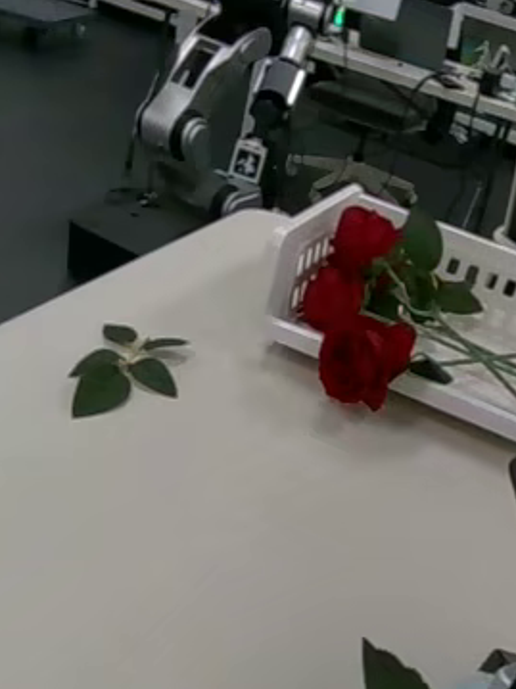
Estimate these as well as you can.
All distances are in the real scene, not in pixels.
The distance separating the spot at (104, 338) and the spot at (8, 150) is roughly 289 centimeters.
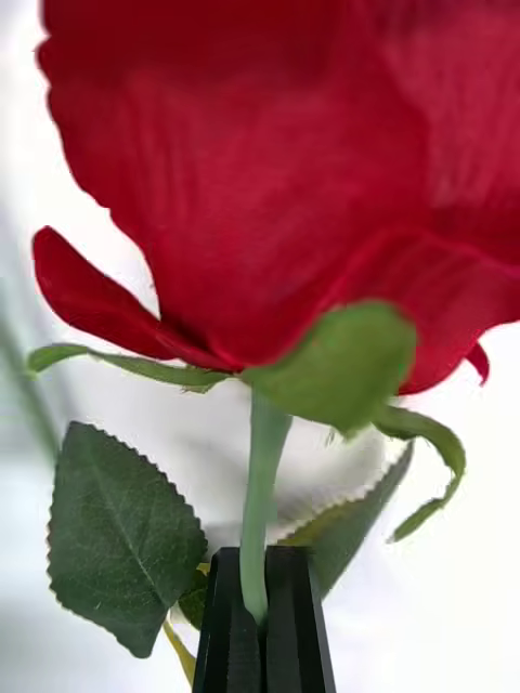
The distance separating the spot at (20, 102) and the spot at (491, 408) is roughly 17 centimeters.
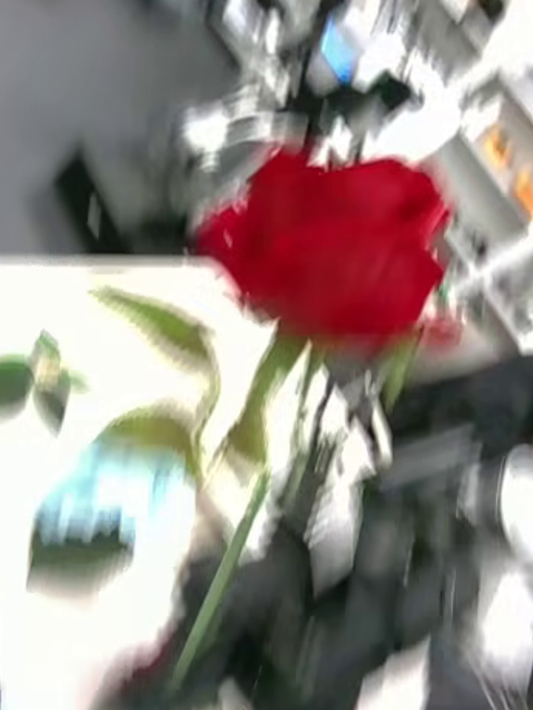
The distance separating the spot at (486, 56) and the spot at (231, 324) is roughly 449 centimeters.
